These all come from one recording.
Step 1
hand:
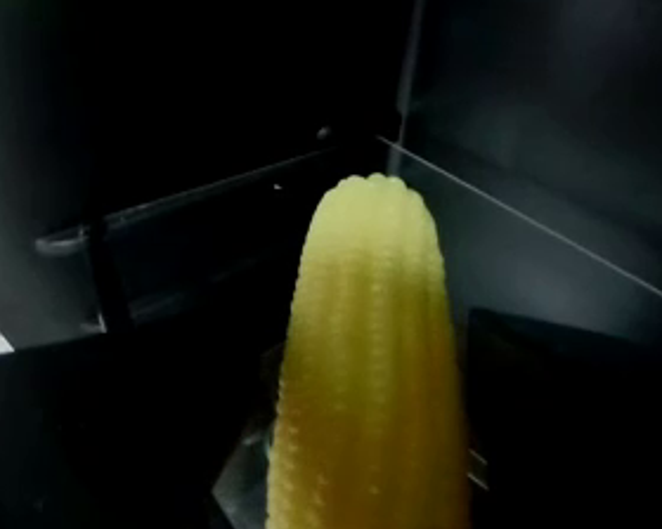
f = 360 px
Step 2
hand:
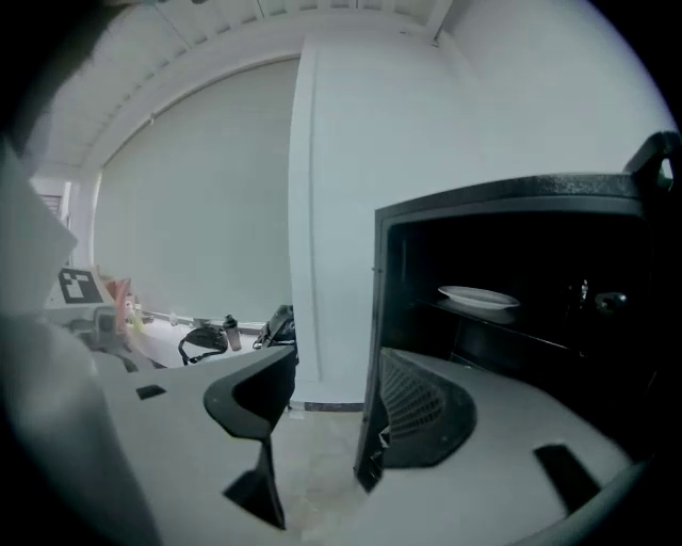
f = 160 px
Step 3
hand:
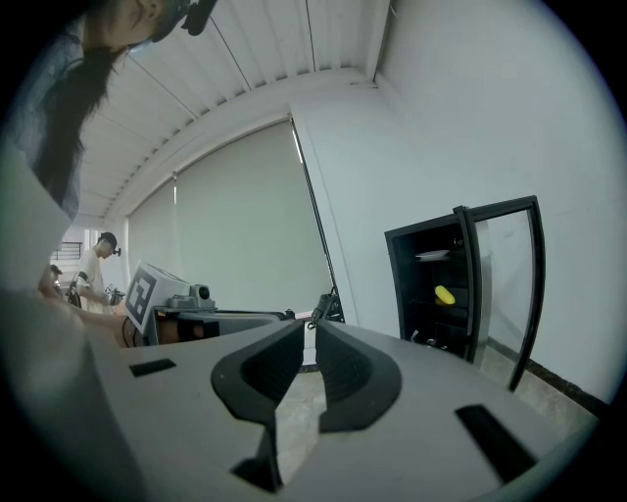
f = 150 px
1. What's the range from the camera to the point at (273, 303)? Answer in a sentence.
In camera coordinates, the point at (273, 303) has a depth of 141.1 cm.
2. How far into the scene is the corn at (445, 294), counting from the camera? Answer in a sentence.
The corn at (445, 294) is at a depth of 53.7 cm.
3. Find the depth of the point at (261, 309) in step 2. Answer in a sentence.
The estimated depth of the point at (261, 309) in step 2 from the camera is 99.9 cm.
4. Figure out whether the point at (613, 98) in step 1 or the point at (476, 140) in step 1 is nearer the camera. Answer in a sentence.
In the comparison between the point at (476, 140) in step 1 and the point at (613, 98) in step 1, the closer to the camera is the point at (613, 98) in step 1.
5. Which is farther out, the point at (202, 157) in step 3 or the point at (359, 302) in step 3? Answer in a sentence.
Of the two, the point at (202, 157) in step 3 and the point at (359, 302) in step 3, the farther is the point at (202, 157) in step 3.
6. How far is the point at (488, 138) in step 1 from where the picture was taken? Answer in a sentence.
The camera sees the point at (488, 138) in step 1 at a depth of 21.8 cm.
